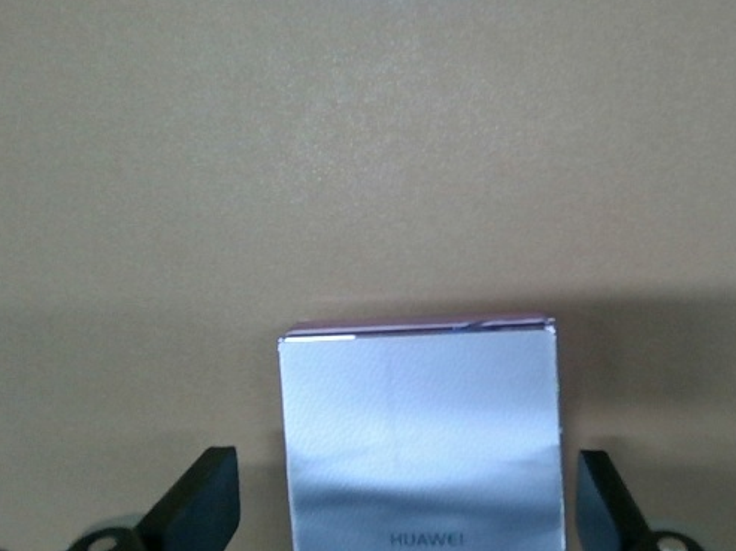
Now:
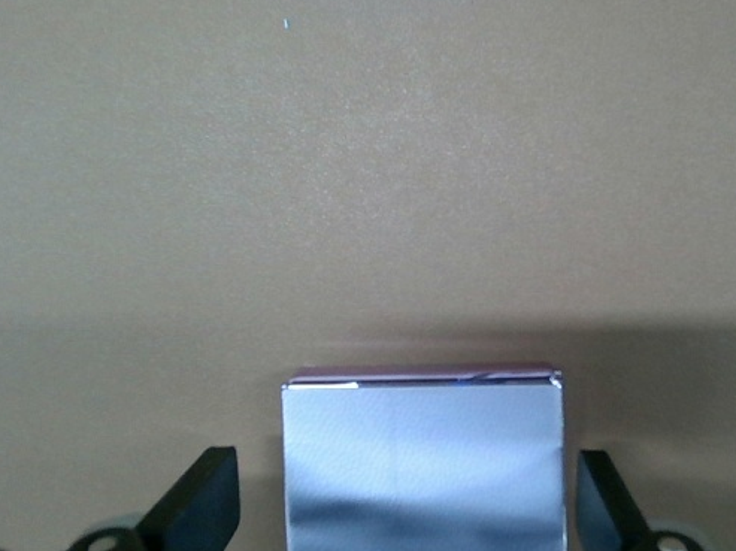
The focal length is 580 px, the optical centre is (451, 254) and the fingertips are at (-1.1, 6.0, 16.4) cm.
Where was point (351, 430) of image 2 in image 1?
[348, 389]
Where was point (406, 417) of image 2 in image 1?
[404, 372]
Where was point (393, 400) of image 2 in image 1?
[389, 352]
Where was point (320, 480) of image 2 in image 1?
[320, 448]
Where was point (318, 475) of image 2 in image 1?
[319, 443]
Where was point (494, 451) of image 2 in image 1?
[491, 412]
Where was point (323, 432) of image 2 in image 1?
[320, 391]
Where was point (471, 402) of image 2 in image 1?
[466, 353]
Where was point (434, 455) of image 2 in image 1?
[432, 418]
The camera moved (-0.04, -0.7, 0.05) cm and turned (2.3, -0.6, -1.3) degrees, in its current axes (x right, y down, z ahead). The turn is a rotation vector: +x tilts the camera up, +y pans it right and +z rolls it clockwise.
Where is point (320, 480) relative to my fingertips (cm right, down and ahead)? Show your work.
Same point in image 1: (320, 448)
Lens distortion: small
Without the rotation = (320, 448) rotated by (-2.3, 0.6, 1.3) degrees = (320, 471)
Shift in y = 471 - 480 = -9 px, too small to triangulate
Depth by eye ~ 15.1 cm
Right of the camera = (x - centre x) * depth / focal length = (320 - 451) * 15.1 / 580 = -3.4 cm
Down from the camera = (y - centre y) * depth / focal length = (480 - 254) * 15.1 / 580 = 5.9 cm
From the fingertips = (right, down, depth) - fingertips = (-3.4, 5.9, 15.1) - (-1.1, 6.0, 16.4) = (-2.3, -0.1, -1.3) cm
Between the fingers? maybe
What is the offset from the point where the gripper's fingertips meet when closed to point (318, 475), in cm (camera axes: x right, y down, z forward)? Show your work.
Same point in image 1: (319, 443)
Lens distortion: small
Without the rotation = (319, 443) rotated by (-2.3, 0.6, 1.3) degrees = (319, 466)
Shift in y = 466 - 475 = -9 px, too small to triangulate
Depth by eye ~ 15.1 cm
Right of the camera = (x - centre x) * depth / focal length = (318 - 451) * 15.1 / 580 = -3.5 cm
Down from the camera = (y - centre y) * depth / focal length = (475 - 254) * 15.1 / 580 = 5.8 cm
From the fingertips = (right, down, depth) - fingertips = (-3.5, 5.8, 15.1) - (-1.1, 6.0, 16.4) = (-2.4, -0.2, -1.3) cm
Between the fingers? maybe
